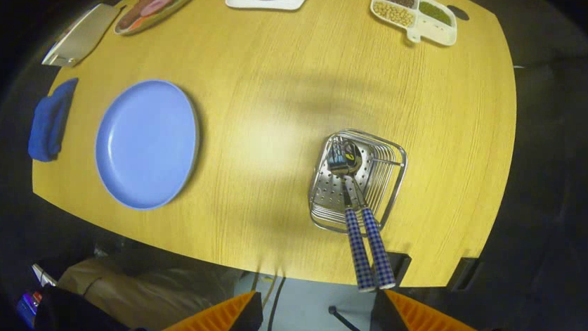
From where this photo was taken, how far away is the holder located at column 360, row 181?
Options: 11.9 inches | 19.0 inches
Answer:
11.9 inches
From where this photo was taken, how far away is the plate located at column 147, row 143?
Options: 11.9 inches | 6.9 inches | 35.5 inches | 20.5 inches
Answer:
11.9 inches
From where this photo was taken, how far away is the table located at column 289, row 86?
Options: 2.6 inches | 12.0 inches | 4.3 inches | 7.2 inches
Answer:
12.0 inches
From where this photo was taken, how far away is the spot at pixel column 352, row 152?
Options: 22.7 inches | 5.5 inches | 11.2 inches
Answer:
11.2 inches
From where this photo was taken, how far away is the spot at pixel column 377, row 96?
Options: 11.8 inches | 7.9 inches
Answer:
11.8 inches
